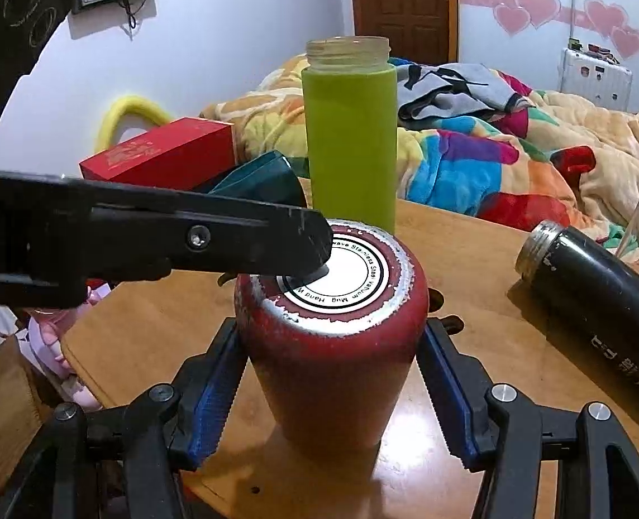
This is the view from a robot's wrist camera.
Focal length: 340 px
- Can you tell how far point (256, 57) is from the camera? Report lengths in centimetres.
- Approximately 171.7 cm.
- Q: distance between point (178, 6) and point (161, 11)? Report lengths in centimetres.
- Estimated: 10.6 cm.
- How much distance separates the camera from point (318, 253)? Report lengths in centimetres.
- Close to 9.9 cm.
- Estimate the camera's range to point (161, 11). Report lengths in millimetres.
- Looks like 1091 mm.
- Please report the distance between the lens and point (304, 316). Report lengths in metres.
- Roughly 0.090 m.
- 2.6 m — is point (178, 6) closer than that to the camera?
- yep
